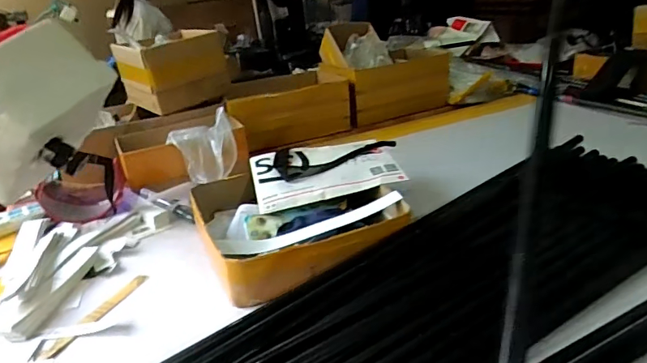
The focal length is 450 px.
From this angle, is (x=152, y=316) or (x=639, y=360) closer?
(x=639, y=360)

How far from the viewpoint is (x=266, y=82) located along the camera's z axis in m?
1.52

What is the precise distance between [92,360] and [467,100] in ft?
4.54

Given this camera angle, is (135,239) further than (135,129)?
No

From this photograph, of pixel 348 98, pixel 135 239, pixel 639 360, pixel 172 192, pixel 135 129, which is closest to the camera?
pixel 639 360

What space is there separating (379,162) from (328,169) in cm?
11.4

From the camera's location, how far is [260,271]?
72.7 centimetres

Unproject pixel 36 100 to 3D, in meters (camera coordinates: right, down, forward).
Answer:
(-0.144, -0.041, 0.228)

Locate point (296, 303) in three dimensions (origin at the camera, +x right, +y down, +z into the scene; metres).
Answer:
(-0.040, 0.177, 0.661)

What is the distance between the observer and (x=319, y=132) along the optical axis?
151.3 cm

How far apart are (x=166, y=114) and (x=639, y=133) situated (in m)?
1.27

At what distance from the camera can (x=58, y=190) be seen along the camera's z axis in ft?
3.74

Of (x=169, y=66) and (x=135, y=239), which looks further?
(x=169, y=66)

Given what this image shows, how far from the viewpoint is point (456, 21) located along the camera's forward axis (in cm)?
235.3

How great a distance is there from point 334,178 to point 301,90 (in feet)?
1.87

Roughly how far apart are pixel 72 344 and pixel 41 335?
0.06 meters

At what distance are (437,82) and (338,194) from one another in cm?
82.2

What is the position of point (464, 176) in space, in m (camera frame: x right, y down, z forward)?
(0.390, -0.015, 1.261)

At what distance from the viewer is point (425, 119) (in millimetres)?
1559

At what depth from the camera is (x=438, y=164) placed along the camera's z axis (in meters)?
1.31

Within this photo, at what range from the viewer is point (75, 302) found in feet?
2.59

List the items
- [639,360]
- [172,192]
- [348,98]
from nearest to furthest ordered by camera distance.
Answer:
[639,360]
[172,192]
[348,98]

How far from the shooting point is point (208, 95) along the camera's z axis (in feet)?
4.48
